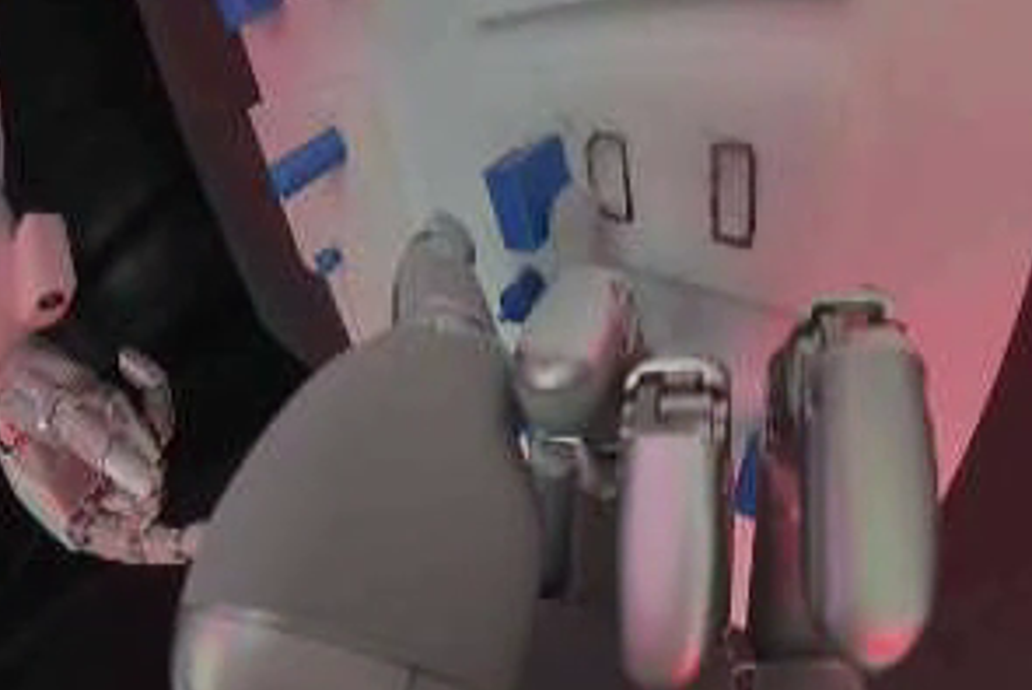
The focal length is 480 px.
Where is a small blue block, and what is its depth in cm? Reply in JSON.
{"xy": [526, 180], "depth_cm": 14.0}
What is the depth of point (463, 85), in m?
0.167
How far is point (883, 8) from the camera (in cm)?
7.1
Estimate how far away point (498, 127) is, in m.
0.166
